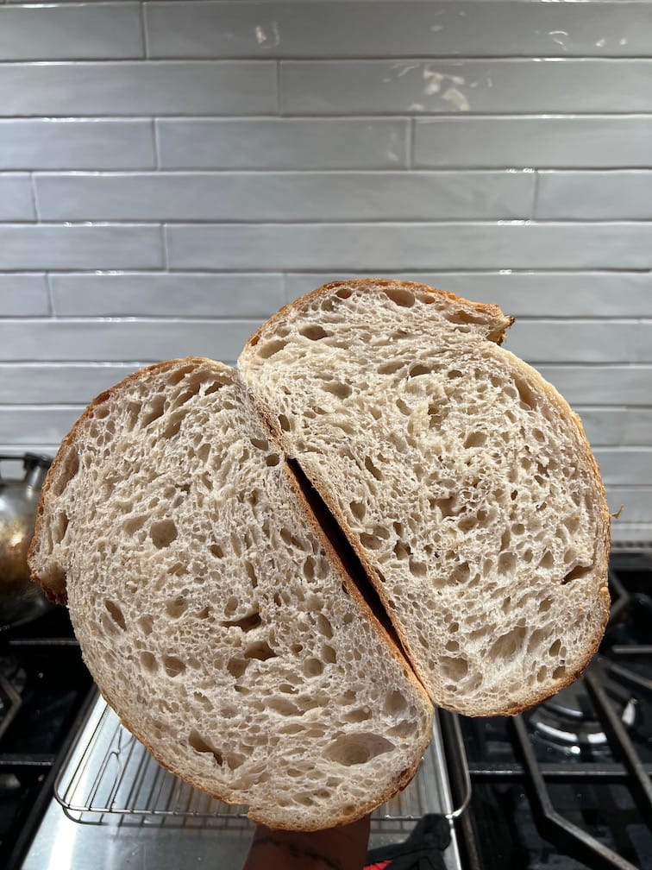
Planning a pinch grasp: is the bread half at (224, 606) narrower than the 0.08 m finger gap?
No

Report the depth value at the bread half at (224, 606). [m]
About 0.448 m

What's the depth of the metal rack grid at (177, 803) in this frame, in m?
About 0.501 m

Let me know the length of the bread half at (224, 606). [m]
About 0.250 m

